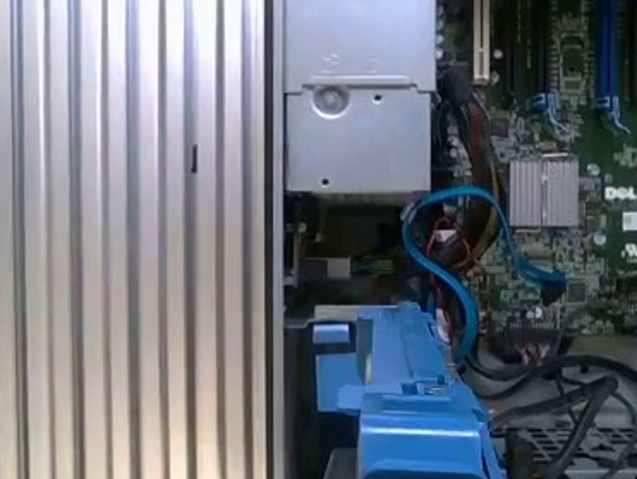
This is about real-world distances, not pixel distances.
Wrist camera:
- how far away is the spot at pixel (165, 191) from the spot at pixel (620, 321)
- approx 31.1 cm
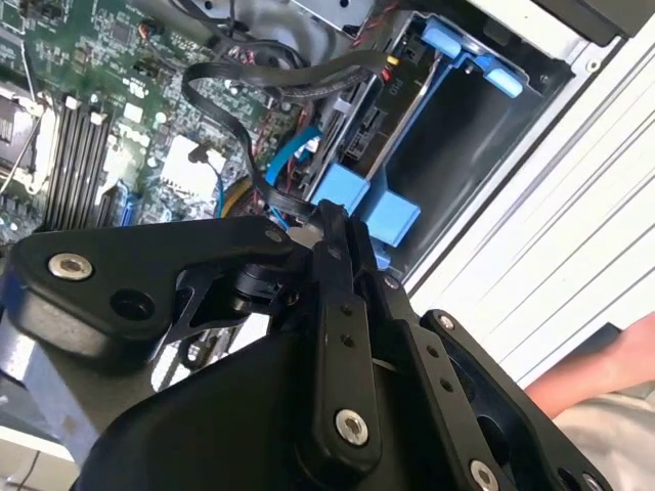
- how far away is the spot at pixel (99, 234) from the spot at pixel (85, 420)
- approx 3.6 cm
